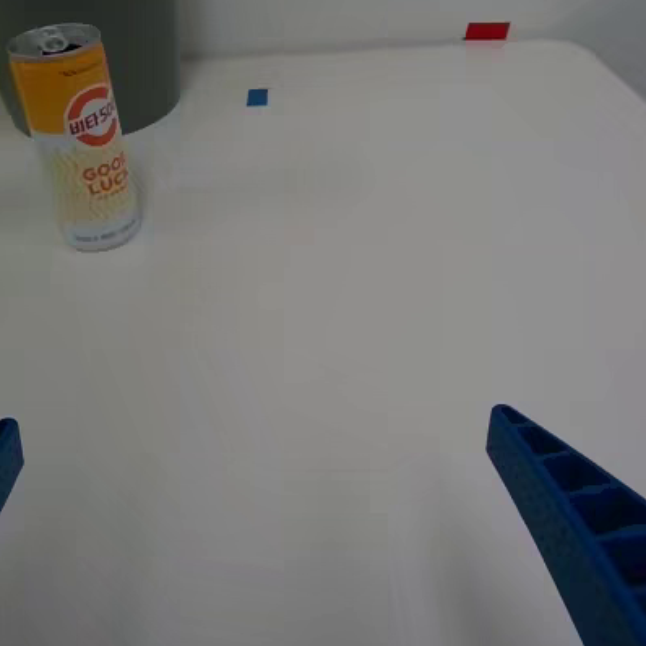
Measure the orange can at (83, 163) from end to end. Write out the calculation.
Physical size: about 13.9 cm
Edge pixels: (49, 27), (105, 249)
Size in the image = sqrt((105 - 49)^2 + (249 - 27)^2) = 229 px
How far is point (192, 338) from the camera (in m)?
0.352
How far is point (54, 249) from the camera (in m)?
0.425
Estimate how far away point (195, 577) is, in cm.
24.8
